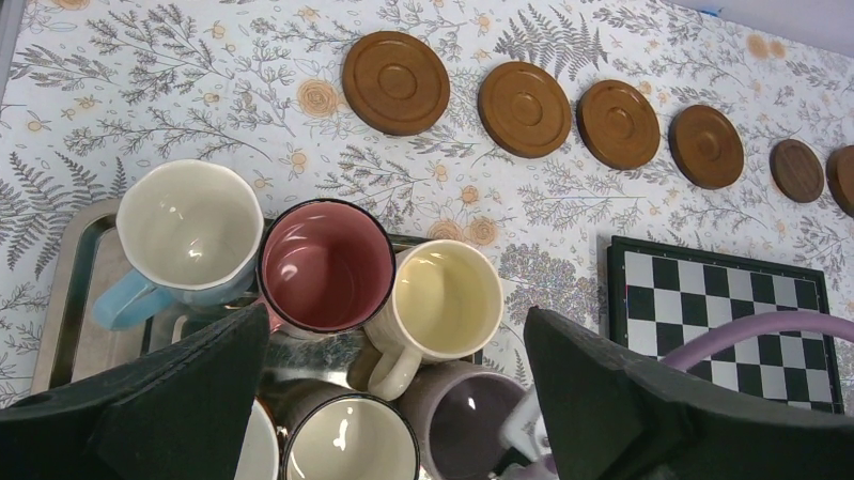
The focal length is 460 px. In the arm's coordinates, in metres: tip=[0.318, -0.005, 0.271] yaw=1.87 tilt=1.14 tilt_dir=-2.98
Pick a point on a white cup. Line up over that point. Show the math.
White cup: at (436, 321)
Going straight down, the gripper lands at: (311, 353)
Offset right in the image ~ 0.110 m
Offset up in the image ~ 0.030 m
Image right, in the arm's axes = (cos(yaw), sin(yaw)) = (cos(1.87), sin(1.87)) = (-0.295, 0.956)
Image up, in the arm's axes = (-sin(yaw), cos(yaw)) = (-0.956, -0.295)
Move = offset right * image right + offset up * image up = 0.110 * (-0.295, 0.956) + 0.030 * (-0.956, -0.295) = (-0.061, 0.096) m
Target = tip + move = (0.318, -0.005) + (-0.061, 0.096) = (0.257, 0.091) m
Length of the move = sqrt((-0.061)**2 + 0.096**2) = 0.114 m
Lined up to begin with (within 0.02 m)? 0.114 >= 0.02, so no
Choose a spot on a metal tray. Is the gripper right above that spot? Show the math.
Metal tray: at (81, 350)
Going straight down, the gripper lands at: (311, 353)
Offset right in the image ~ -0.170 m
Offset up in the image ~ -0.002 m
Image right, in the arm's axes = (cos(yaw), sin(yaw)) = (cos(1.87), sin(1.87)) = (-0.295, 0.956)
Image up, in the arm's axes = (-sin(yaw), cos(yaw)) = (-0.956, -0.295)
Move = offset right * image right + offset up * image up = -0.170 * (-0.295, 0.956) + (-0.002) * (-0.956, -0.295) = (0.052, -0.162) m
Target = tip + move = (0.318, -0.005) + (0.052, -0.162) = (0.370, -0.167) m
Length of the move = sqrt(0.052**2 + (-0.162)**2) = 0.170 m
Lined up (within 0.02 m)? 0.170 >= 0.02, so no
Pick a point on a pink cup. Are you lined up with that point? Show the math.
Pink cup: at (326, 257)
Going straight down, the gripper lands at: (311, 353)
Offset right in the image ~ 0.008 m
Offset up in the image ~ 0.082 m
Image right, in the arm's axes = (cos(yaw), sin(yaw)) = (cos(1.87), sin(1.87)) = (-0.295, 0.956)
Image up, in the arm's axes = (-sin(yaw), cos(yaw)) = (-0.956, -0.295)
Move = offset right * image right + offset up * image up = 0.008 * (-0.295, 0.956) + 0.082 * (-0.956, -0.295) = (-0.081, -0.017) m
Target = tip + move = (0.318, -0.005) + (-0.081, -0.017) = (0.237, -0.022) m
Length of the move = sqrt((-0.081)**2 + (-0.017)**2) = 0.083 m
Lined up (within 0.02 m)? 0.083 >= 0.02, so no
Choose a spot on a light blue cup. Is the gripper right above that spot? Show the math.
Light blue cup: at (188, 223)
Going straight down, the gripper lands at: (311, 353)
Offset right in the image ~ -0.101 m
Offset up in the image ~ 0.092 m
Image right, in the arm's axes = (cos(yaw), sin(yaw)) = (cos(1.87), sin(1.87)) = (-0.295, 0.956)
Image up, in the arm's axes = (-sin(yaw), cos(yaw)) = (-0.956, -0.295)
Move = offset right * image right + offset up * image up = -0.101 * (-0.295, 0.956) + 0.092 * (-0.956, -0.295) = (-0.058, -0.124) m
Target = tip + move = (0.318, -0.005) + (-0.058, -0.124) = (0.260, -0.129) m
Length of the move = sqrt((-0.058)**2 + (-0.124)**2) = 0.137 m
Lined up (within 0.02 m)? 0.137 >= 0.02, so no
